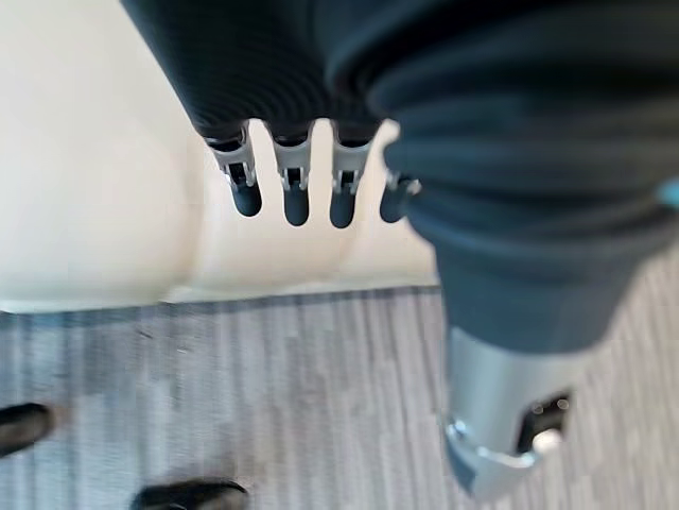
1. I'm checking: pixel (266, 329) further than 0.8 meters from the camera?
no
